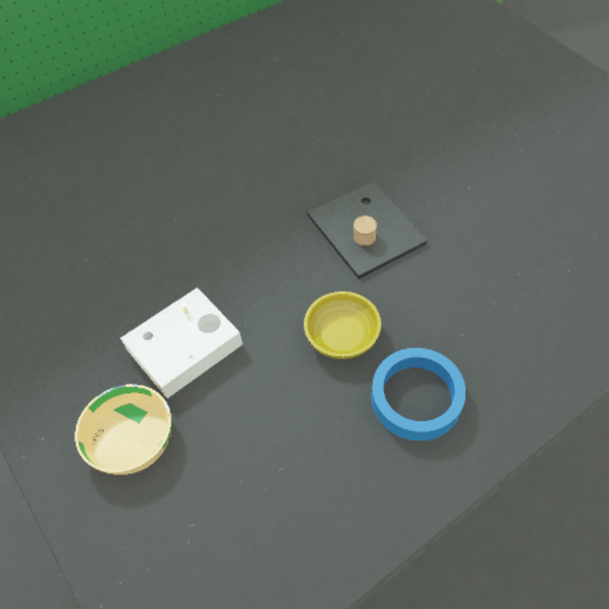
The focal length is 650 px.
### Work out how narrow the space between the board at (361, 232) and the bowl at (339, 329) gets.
4.0 cm

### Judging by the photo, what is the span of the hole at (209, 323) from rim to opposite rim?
2.6 cm

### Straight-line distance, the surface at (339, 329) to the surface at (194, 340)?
16.4 cm

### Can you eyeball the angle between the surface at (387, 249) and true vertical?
90°

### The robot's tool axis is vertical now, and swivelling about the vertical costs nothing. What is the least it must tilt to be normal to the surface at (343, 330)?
0°

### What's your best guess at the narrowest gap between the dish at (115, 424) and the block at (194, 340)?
0.7 cm

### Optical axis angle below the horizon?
56°

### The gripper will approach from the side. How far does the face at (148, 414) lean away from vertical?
89°

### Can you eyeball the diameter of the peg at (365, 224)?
2.8 cm

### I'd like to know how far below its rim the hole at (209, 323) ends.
1.8 cm

